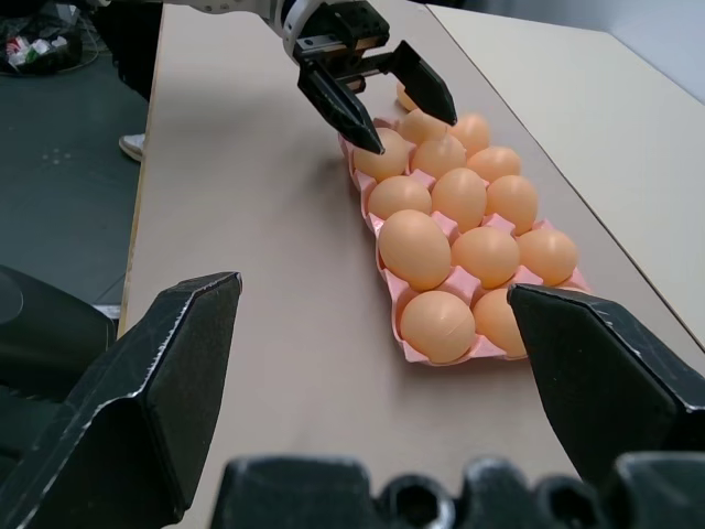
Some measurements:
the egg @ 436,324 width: 0.039 m
